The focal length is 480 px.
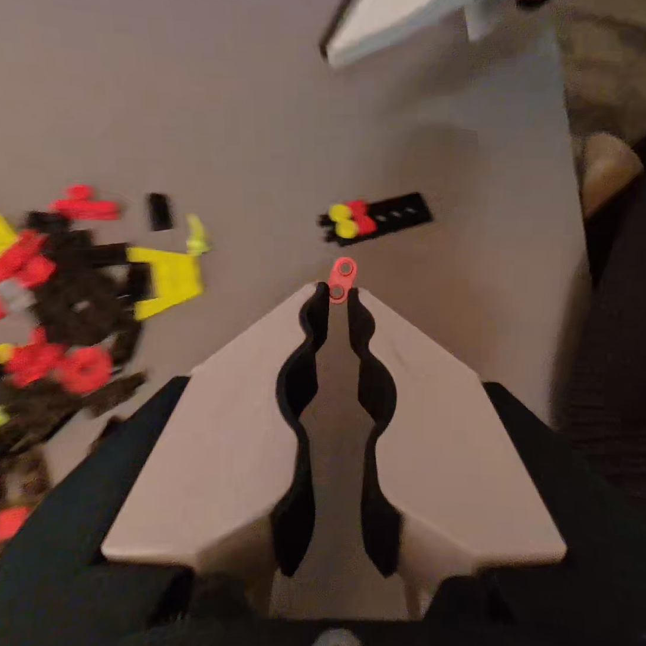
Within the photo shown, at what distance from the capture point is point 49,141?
0.212 meters

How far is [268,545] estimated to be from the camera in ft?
0.223

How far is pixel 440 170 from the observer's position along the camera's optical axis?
0.238 m

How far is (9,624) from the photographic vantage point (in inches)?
2.27

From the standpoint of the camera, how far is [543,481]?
0.236 feet

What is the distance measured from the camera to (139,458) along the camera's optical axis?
0.079m

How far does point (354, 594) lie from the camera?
6.46 inches

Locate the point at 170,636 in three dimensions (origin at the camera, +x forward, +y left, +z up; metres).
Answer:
(0.052, 0.016, -0.034)

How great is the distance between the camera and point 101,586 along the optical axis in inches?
2.41

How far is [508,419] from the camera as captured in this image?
8.4 centimetres

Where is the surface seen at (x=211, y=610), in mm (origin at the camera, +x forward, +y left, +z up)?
(57, 13, -35)
